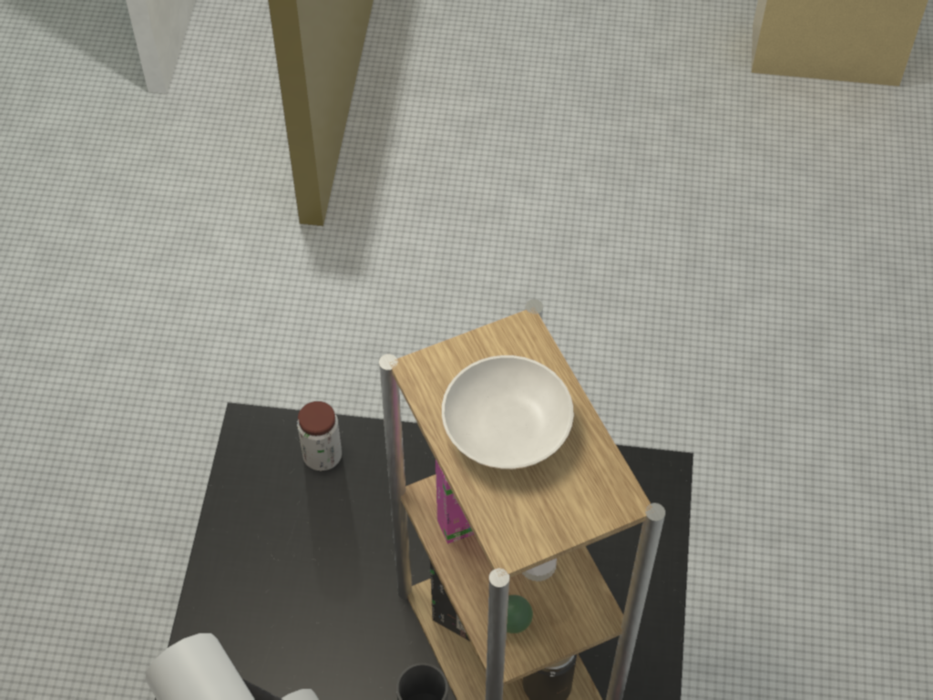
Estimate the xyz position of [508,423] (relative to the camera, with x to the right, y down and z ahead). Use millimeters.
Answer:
(49, 84, 1794)

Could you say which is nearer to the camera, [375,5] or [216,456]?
[216,456]

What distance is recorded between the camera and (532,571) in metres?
2.023

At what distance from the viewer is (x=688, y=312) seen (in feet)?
11.760

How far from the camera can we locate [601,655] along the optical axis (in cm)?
232.5

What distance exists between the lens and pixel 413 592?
2.367 meters

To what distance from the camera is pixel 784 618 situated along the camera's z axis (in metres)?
3.169

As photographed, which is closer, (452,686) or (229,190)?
(452,686)

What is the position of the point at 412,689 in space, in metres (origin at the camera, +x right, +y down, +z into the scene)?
(-0.078, 0.490, 2.264)

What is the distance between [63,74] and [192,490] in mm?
1279

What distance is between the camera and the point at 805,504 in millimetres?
3312

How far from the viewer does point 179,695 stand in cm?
175.6

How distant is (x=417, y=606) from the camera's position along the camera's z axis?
2355 mm

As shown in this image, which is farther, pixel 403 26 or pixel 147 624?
pixel 403 26

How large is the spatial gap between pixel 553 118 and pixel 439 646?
6.250 feet

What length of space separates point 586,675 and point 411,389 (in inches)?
26.84

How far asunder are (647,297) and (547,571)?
5.462ft

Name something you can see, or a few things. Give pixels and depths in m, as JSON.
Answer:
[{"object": "jar", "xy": [319, 436], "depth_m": 2.405}, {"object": "ball", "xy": [518, 614], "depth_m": 1.958}]
